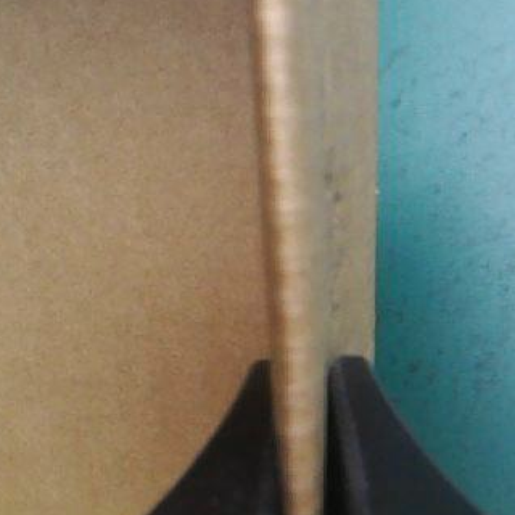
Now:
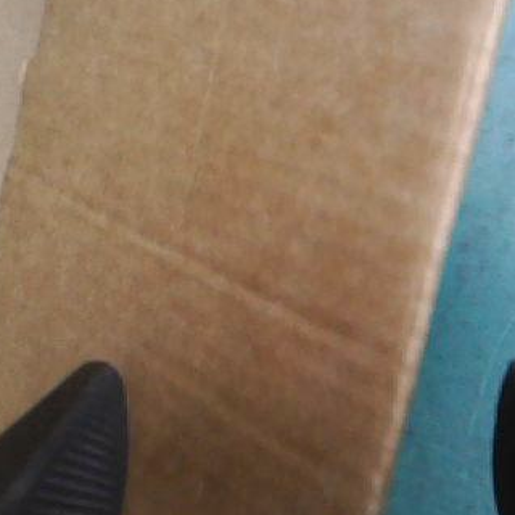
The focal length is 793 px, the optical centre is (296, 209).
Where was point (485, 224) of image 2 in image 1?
[493, 349]
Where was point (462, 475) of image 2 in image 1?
out of view
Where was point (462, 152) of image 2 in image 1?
moved
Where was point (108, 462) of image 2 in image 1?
on the gripper
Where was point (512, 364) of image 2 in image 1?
on the gripper
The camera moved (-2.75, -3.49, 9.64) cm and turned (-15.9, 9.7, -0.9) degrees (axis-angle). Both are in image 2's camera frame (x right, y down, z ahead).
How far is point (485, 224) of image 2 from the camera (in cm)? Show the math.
Same point in image 1: (493, 349)
Lens distortion: small
With the camera's turn undone = (493, 349) rotated by (15.9, -9.7, 0.9) degrees = (352, 128)
Shift in x = 352 - 485 = -133 px
Pixels from centre = 352 - 296 = 56 px
Depth = (focal length * move right - pixels from centre * move ahead) / shift = (793 * (-2.75) - 56 * 9.64) / (-133) = (-2180.75 - 539.84) / (-133) = -2720.59 / (-133) = 20.5 cm
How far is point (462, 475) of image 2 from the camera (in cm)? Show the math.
Same point in image 1: out of view, so can't triangulate
Depth by eye ≈ 20.8 cm
